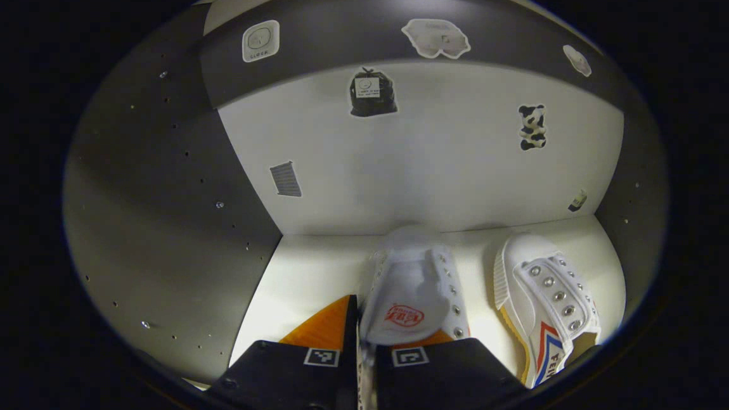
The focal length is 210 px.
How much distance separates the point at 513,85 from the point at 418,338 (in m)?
0.207

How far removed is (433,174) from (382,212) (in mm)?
71

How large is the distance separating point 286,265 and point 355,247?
0.089 meters

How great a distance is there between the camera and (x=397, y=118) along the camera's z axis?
14.1 centimetres

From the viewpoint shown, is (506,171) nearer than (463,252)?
Yes

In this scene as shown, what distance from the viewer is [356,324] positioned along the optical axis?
10.0cm

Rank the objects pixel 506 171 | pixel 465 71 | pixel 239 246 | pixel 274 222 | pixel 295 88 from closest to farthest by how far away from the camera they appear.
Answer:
pixel 465 71 < pixel 295 88 < pixel 506 171 < pixel 239 246 < pixel 274 222

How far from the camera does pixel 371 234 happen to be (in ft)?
0.788

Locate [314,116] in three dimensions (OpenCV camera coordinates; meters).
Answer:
(-0.040, -0.081, 0.146)

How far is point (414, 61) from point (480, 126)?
7.8 cm

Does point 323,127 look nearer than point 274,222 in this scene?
Yes

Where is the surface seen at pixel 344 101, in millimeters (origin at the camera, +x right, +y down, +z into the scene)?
(-15, -90, 135)

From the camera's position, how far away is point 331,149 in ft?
0.546

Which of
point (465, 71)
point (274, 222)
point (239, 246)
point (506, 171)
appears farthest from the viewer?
point (274, 222)

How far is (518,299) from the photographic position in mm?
112

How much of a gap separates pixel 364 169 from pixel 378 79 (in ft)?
0.292

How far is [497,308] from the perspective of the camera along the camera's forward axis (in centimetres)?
13.2

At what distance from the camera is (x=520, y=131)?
12.7 cm

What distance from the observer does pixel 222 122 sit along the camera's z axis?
5.92 inches

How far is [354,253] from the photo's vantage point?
228mm

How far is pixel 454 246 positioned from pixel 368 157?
0.478 feet

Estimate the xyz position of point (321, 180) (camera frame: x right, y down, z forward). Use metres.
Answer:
(-0.041, -0.026, 0.192)
